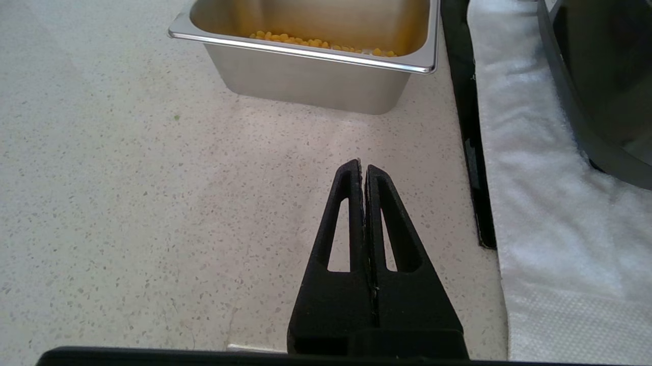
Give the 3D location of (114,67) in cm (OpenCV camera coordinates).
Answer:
(-26.2, -14.8, 40.5)

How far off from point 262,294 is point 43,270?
0.191 meters

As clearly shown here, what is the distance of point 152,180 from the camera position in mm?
325

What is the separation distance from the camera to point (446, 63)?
416mm

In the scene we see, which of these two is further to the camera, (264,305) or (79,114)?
(79,114)

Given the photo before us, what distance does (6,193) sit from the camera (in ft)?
1.046

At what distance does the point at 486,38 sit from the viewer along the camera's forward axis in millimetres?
414

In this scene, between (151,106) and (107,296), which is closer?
(107,296)

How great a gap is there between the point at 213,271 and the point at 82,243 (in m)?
0.125

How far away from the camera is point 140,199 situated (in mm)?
316

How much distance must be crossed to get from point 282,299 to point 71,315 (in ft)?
0.556

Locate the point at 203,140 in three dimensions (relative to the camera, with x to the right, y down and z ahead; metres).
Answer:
(-0.130, -0.050, 0.349)

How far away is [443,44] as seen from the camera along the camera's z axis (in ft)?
1.432

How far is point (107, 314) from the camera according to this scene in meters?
0.264

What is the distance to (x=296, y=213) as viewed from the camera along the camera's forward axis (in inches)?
12.14

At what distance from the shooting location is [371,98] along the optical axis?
0.334 meters

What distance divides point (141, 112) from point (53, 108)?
0.104m

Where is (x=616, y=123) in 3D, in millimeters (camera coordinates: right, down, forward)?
(245, -54, 276)

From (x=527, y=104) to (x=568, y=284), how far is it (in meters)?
0.195

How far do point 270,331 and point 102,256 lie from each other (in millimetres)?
164
